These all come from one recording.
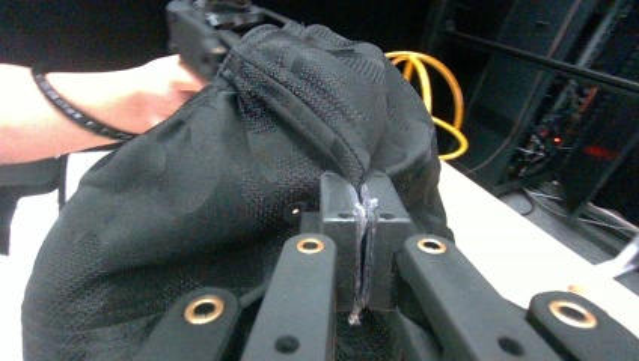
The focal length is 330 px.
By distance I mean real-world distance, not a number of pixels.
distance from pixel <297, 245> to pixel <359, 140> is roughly 54 millimeters
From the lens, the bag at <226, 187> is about 103 millimeters away.
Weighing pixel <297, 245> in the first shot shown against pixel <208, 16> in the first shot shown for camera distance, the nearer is pixel <297, 245> in the first shot shown.
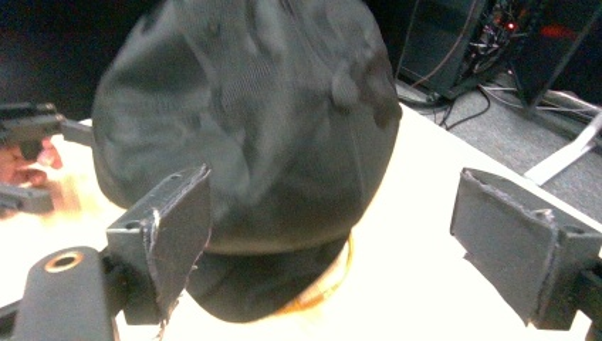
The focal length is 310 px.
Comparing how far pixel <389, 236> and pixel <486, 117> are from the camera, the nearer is pixel <389, 236>.
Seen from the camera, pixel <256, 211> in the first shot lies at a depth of 103 millimeters.
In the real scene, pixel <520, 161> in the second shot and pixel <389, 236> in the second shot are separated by 1364 millimeters, point to point.
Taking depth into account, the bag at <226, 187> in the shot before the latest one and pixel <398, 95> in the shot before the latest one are 105 millimeters apart.
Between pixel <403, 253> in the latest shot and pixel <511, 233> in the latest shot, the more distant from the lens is pixel <403, 253> in the latest shot.
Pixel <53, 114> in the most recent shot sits 339 millimeters from the camera.
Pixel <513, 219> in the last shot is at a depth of 71 millimeters.
